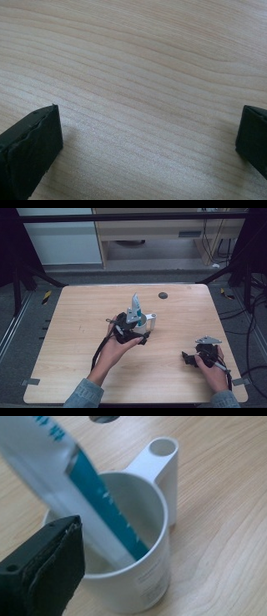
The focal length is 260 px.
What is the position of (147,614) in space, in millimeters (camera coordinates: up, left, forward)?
(-82, -12, 214)

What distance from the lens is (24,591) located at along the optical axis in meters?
0.065

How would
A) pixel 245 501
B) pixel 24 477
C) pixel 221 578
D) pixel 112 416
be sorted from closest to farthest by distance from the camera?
pixel 24 477, pixel 221 578, pixel 245 501, pixel 112 416

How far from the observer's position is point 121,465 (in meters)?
0.318

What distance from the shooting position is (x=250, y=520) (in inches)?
9.75

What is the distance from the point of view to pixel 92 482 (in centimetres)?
14.9

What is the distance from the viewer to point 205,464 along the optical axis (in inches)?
11.74

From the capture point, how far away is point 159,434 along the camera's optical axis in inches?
13.43

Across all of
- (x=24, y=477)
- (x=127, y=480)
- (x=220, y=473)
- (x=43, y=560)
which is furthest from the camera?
(x=220, y=473)

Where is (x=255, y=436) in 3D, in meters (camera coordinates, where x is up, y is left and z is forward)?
(0.103, -0.159, 0.313)

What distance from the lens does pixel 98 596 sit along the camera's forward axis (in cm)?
17.6

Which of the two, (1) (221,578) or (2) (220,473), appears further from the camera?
(2) (220,473)

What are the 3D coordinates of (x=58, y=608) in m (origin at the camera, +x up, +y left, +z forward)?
(-0.028, 0.022, 0.080)

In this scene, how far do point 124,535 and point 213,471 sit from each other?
167mm

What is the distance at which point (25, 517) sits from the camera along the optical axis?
294 millimetres

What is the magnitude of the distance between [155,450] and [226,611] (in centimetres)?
14.2

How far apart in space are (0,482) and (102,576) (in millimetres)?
254

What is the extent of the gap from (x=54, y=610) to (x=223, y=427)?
327 millimetres

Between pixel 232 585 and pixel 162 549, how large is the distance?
99 mm

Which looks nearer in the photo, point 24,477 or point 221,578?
point 24,477

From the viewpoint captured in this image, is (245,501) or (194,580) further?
(245,501)

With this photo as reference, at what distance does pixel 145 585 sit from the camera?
167 mm

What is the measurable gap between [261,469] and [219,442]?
0.216ft
